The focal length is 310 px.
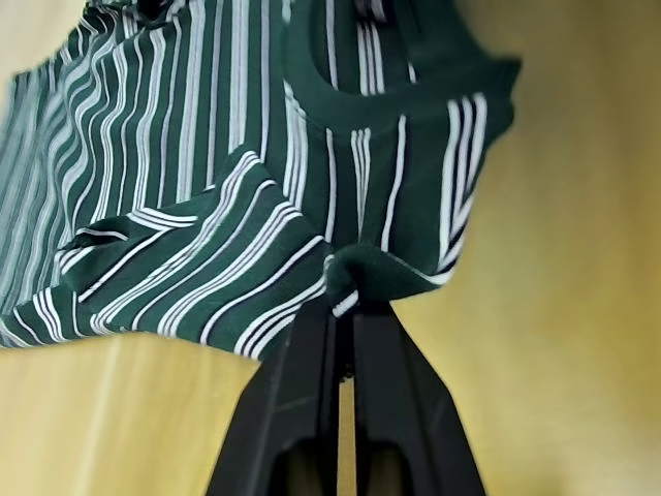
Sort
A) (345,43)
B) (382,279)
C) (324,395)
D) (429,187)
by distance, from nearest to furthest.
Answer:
(324,395), (382,279), (429,187), (345,43)

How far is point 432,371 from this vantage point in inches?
2.52

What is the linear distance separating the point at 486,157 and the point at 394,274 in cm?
7.6

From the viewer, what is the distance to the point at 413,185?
122 millimetres

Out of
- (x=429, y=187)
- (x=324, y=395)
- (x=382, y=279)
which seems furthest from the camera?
(x=429, y=187)

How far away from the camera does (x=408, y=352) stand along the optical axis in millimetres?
67

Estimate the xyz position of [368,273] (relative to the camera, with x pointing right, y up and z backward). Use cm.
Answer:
(0.9, -0.2, -8.4)

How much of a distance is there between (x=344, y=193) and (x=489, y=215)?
0.059 m

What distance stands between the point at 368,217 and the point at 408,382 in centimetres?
7.8

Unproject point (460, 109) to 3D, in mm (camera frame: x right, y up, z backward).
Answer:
(50, 64, -126)

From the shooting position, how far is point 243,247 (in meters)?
0.146

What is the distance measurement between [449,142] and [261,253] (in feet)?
0.299

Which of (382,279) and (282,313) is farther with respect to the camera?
(282,313)

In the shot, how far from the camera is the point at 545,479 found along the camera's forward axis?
10.7 centimetres

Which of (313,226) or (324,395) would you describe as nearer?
(324,395)

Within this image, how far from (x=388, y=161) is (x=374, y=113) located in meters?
0.025

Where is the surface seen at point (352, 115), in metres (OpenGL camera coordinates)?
(0.007, 0.069, -0.141)

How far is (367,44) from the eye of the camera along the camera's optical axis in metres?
0.149

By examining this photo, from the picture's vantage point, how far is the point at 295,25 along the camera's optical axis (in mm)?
171

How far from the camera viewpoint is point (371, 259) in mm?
85

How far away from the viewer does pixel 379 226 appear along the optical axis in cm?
12.1

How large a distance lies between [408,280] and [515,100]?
0.319ft

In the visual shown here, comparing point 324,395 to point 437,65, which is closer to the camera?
point 324,395
